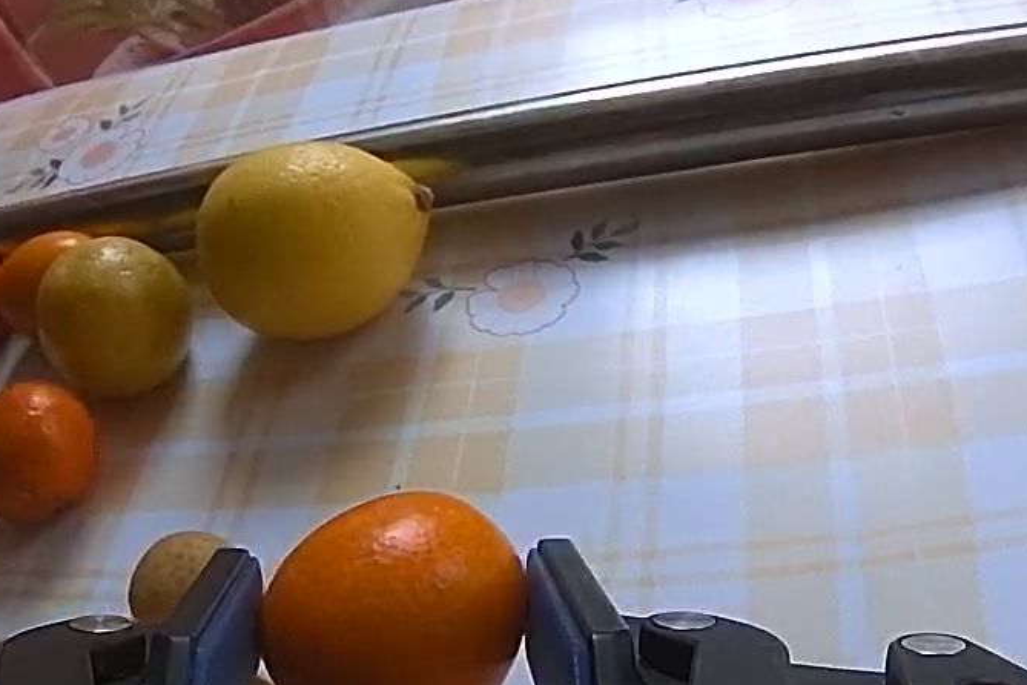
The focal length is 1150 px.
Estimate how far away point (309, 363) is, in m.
0.324
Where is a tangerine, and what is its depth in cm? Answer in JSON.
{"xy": [31, 438], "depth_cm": 29.6}
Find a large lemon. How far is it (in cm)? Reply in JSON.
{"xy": [312, 237], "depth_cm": 29.9}
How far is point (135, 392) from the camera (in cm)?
33.0
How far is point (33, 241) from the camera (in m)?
0.360
